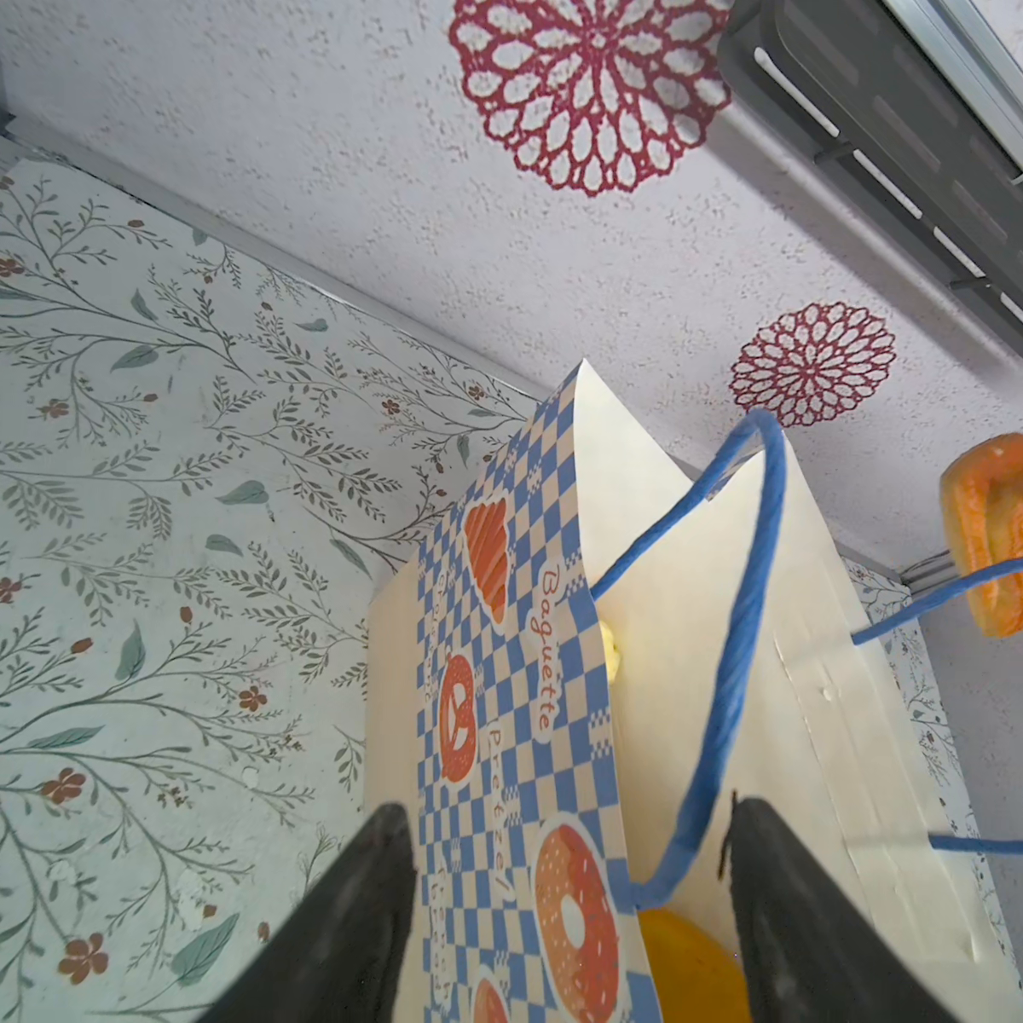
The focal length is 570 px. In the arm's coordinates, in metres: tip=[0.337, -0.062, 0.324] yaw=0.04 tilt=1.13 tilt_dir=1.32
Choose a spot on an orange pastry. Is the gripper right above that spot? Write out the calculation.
Orange pastry: at (488, 517)
Going straight down, the gripper lands at: (274, 889)
Gap right in the picture: about 0.027 m
Gap up in the picture: about 0.132 m
Picture right, in the arm's axes = (cos(yaw), sin(yaw)) = (cos(0.04), sin(0.04)) = (0.999, 0.040)
Picture up, in the arm's axes = (-sin(yaw), cos(yaw)) = (-0.040, 0.999)
Move = gap right * picture right + gap up * picture up = 0.027 * (0.999, 0.040) + 0.132 * (-0.040, 0.999) = (0.022, 0.133) m
New position = tip + move = (0.337, -0.062) + (0.022, 0.133) = (0.359, 0.071) m
Distance to move = sqrt(0.022^2 + 0.133^2) = 0.135 m
Lined up (within 0.02 m)? 0.135 >= 0.02, so no
